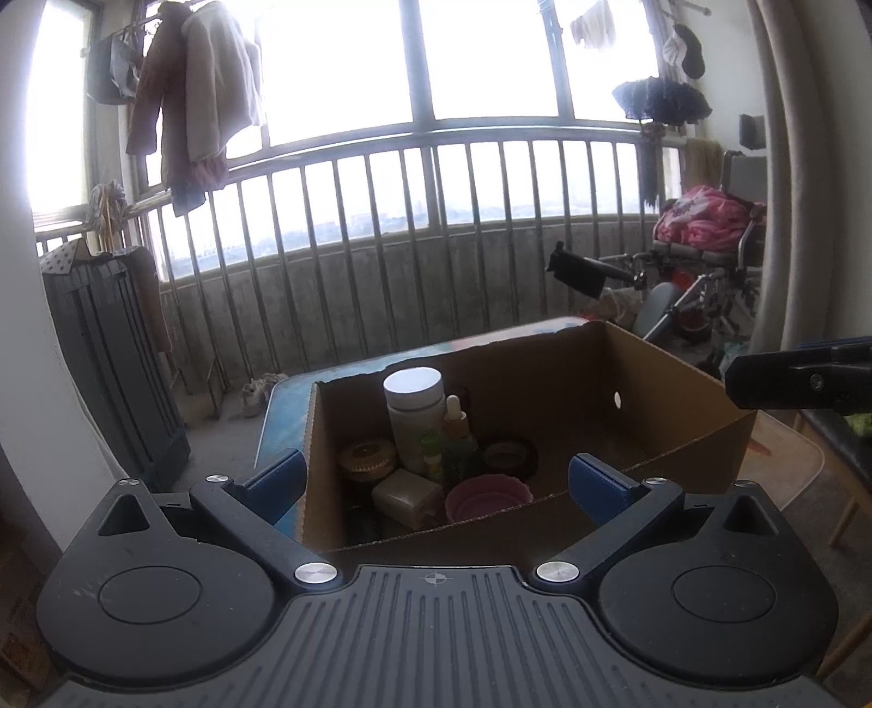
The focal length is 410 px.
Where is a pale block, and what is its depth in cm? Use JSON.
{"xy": [406, 496], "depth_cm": 32.1}
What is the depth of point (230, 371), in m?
1.756
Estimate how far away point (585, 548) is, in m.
0.066
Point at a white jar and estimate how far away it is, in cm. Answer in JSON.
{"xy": [413, 409], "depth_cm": 33.0}
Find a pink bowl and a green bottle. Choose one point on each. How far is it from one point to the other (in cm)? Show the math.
Pink bowl: pixel (487, 499), depth ≈ 32.4 cm
Green bottle: pixel (433, 455), depth ≈ 33.5 cm
Difference in the image plane ≈ 5.8 cm
Depth difference = 33.5 − 32.4 = 1.1 cm
Total distance = √(difference in the image plane² + depth difference²) = √(5.8² + 1.1²) = 5.9 cm
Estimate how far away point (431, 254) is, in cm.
168.2
